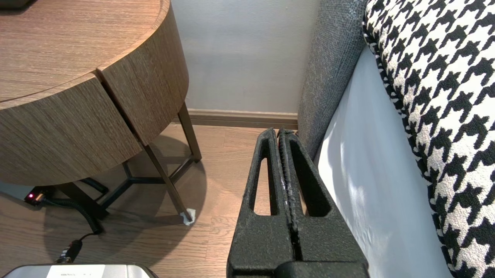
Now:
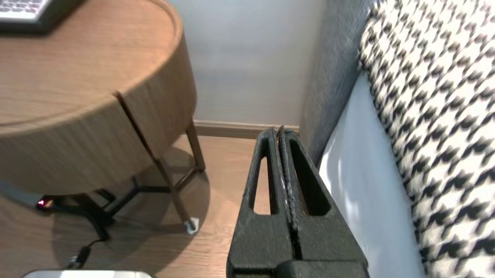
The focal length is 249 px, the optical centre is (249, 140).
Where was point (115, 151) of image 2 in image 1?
[98, 136]
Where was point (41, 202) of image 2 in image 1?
[30, 196]
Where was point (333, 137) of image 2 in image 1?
[334, 120]
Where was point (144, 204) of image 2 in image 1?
[138, 196]
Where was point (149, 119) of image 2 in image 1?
[135, 101]
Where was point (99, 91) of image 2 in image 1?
[77, 69]
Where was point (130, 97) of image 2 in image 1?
[112, 75]
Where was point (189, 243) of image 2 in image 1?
[185, 234]
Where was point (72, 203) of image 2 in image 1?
[63, 196]
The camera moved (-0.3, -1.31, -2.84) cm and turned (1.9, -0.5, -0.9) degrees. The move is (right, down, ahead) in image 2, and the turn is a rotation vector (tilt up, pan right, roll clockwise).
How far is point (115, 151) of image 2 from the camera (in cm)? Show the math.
Match in image 1: (98, 136)
Lens distortion: small
Corrected for the turn = (98, 136) rotated by (-1.9, 0.5, 0.9) degrees = (101, 142)
Shift in x = 101 − 115 = -14 px
Pixels from centre = 101 − 249 = -148 px
Depth = (focal length × move right − pixels from centre × move ahead) ÷ shift = (249 × (-0.3) − (-148) × (-2.84)) ÷ (-14) = (-74.7 − 420.32) ÷ (-14) = -495.02 ÷ (-14) = 35.4 cm
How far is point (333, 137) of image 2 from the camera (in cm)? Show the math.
Match in image 1: (334, 120)
Lens distortion: small
Corrected for the turn = (334, 120) rotated by (-1.9, 0.5, 0.9) degrees = (336, 130)
Shift in y = 130 − 137 = -7 px, too small to triangulate
Depth by eye ≈ 48.1 cm
